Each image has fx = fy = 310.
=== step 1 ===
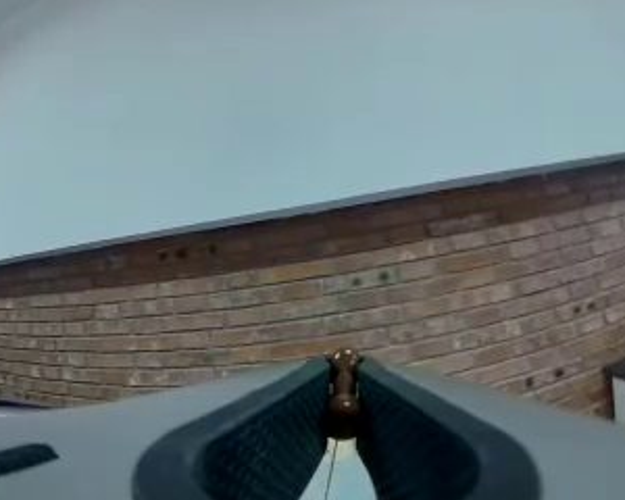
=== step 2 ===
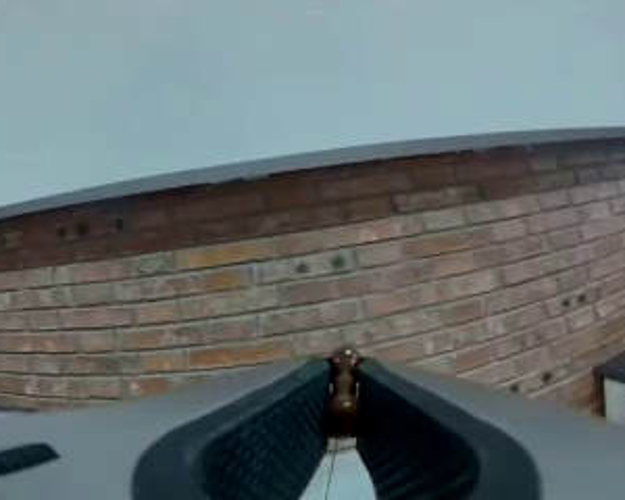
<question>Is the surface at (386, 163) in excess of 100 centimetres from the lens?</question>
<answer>No</answer>
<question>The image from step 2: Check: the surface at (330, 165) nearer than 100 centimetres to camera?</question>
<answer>Yes</answer>
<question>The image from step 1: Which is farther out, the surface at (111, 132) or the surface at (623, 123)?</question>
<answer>surface at (111, 132)</answer>
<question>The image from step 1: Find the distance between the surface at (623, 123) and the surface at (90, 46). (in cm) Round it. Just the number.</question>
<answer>215</answer>
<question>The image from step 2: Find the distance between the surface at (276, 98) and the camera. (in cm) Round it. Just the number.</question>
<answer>63</answer>
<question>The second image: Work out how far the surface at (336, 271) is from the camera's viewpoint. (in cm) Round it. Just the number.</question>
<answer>72</answer>
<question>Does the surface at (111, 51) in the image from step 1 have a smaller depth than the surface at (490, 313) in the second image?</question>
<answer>No</answer>
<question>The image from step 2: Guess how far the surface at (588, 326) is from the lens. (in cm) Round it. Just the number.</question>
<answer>69</answer>
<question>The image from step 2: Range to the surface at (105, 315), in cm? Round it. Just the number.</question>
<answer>72</answer>
